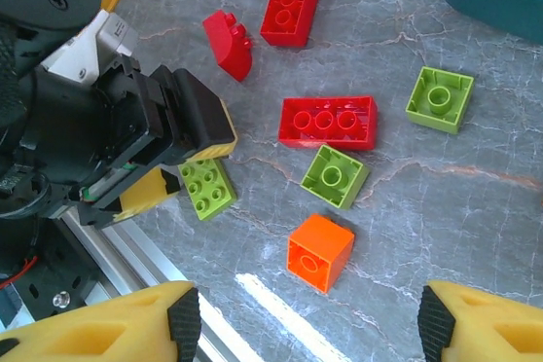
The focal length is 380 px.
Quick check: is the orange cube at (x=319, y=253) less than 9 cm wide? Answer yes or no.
Yes.
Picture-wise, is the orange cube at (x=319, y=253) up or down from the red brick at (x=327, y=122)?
Down.
